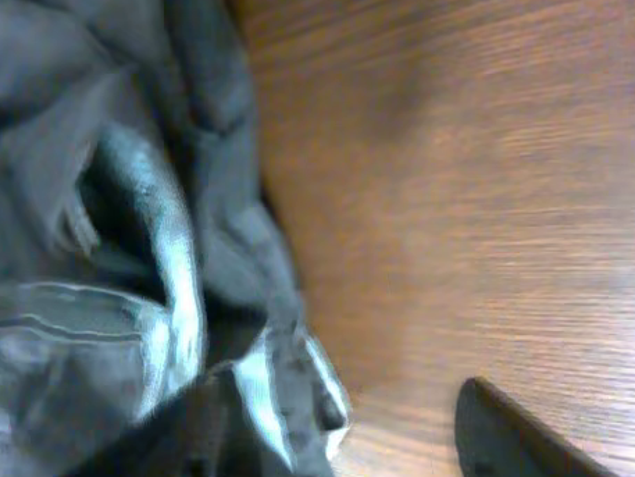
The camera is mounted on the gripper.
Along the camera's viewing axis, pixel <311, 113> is 6 inches out.
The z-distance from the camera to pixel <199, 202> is 7 inches.
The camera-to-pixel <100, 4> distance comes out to 7 inches.
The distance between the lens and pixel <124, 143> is 7 inches.
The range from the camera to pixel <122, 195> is 7 inches.
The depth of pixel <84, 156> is 7 inches.
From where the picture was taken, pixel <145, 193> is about 7 inches away.
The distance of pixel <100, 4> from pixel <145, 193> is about 3 inches.
